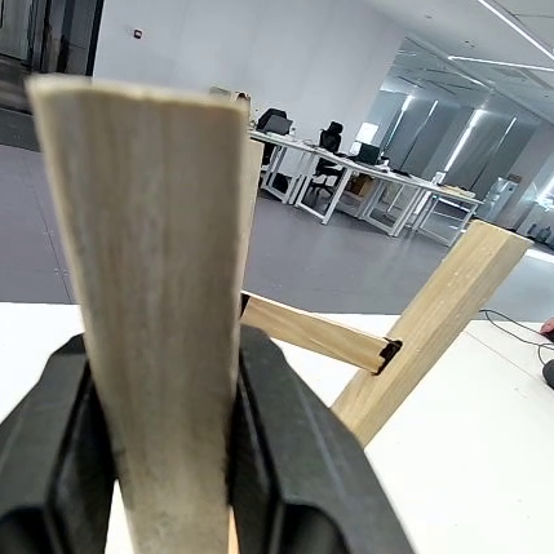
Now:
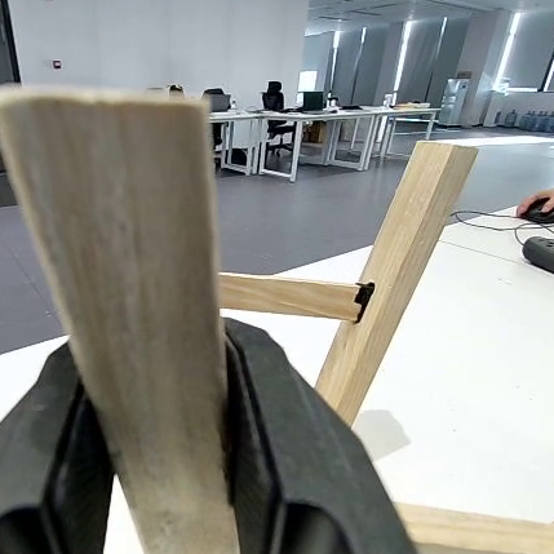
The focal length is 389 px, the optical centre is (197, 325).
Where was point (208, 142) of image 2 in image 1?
moved
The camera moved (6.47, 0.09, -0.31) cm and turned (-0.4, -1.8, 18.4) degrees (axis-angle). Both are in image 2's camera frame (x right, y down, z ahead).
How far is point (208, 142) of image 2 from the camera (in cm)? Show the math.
Match in image 1: it moved, so can't triangulate
Depth ≈ 5.2 cm
